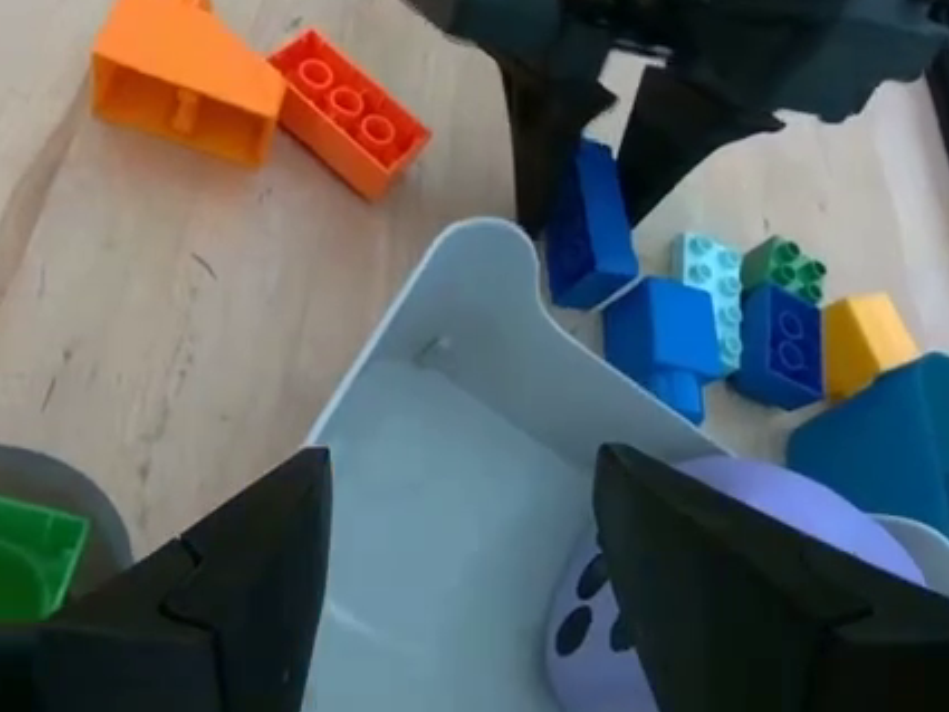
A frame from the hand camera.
Query: If you average the pixel positions of the yellow brick at x=871, y=347 and the blue brick at x=595, y=268, is the result to the right or left of the blue brick at x=595, y=268?
Result: right
Query: To give the blue brick at x=595, y=268 more sideways clearance from the yellow brick at x=871, y=347, which way should the blue brick at x=595, y=268 be slid in the image, left or right?
Result: left
